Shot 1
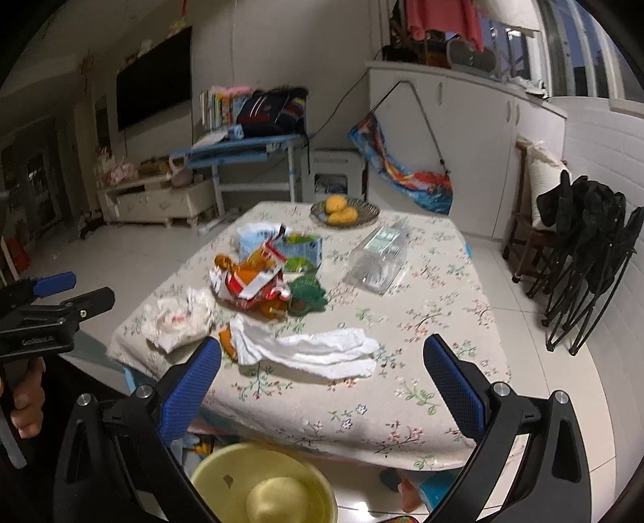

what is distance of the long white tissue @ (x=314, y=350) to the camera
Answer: around 0.234 meters
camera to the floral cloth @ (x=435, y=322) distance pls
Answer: around 0.269 meters
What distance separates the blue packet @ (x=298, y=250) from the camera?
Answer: around 0.362 meters
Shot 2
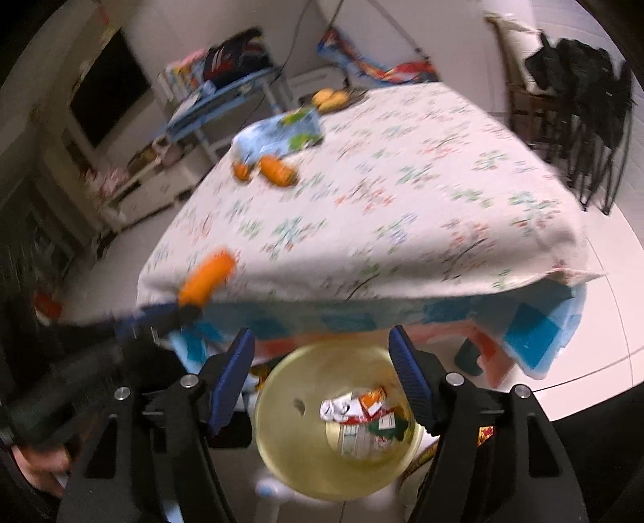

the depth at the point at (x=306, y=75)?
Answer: around 1.002 meters
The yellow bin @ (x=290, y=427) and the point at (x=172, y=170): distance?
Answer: around 1.749 meters
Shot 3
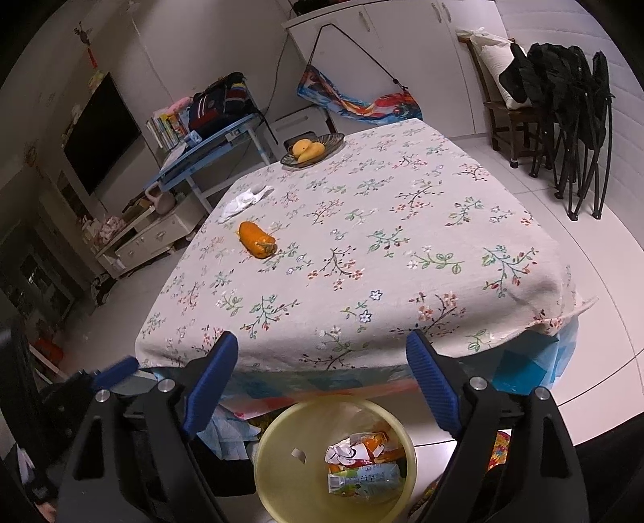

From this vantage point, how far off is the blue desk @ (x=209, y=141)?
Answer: around 0.992 meters
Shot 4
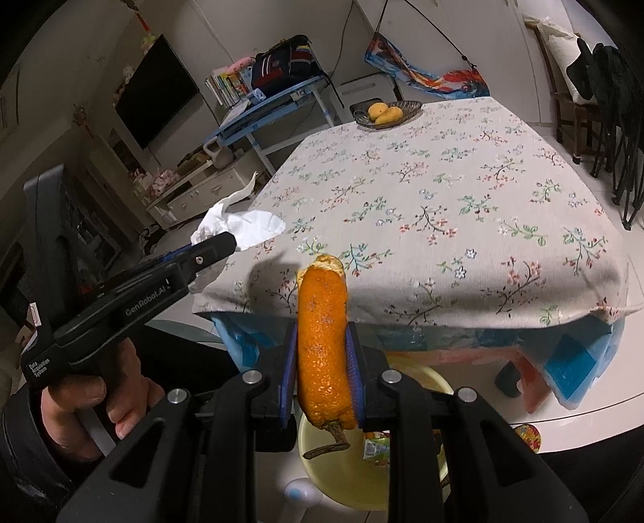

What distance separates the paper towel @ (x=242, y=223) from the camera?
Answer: around 0.194 meters
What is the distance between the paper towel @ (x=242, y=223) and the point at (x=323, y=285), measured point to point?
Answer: around 0.110 meters
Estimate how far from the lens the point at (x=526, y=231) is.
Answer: around 0.145 meters
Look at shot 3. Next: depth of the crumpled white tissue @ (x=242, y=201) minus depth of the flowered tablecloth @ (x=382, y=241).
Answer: around 0.212 meters
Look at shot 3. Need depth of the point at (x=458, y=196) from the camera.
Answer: around 0.219 meters
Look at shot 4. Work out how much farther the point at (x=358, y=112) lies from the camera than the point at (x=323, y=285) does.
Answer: around 1.046 meters
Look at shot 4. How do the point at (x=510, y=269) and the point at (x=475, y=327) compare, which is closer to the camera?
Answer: the point at (x=510, y=269)
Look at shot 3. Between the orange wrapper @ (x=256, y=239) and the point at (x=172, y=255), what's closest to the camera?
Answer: the orange wrapper @ (x=256, y=239)
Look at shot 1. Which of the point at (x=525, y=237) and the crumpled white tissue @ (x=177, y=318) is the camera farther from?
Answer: the point at (x=525, y=237)
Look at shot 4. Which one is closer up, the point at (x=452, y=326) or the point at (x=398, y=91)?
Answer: the point at (x=452, y=326)
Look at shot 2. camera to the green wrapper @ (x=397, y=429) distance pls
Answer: around 0.378 meters
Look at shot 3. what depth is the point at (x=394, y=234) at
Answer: around 0.220 meters
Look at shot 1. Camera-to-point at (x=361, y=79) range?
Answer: around 1.137 meters
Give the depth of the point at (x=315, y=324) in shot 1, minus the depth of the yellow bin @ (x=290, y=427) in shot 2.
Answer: -0.057 meters
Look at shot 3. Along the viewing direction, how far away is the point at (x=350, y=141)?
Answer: around 0.496 meters
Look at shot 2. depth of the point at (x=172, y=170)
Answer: around 1.411 meters
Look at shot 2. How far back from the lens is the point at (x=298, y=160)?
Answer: around 0.314 meters
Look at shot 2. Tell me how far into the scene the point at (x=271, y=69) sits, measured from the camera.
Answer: around 0.931 meters
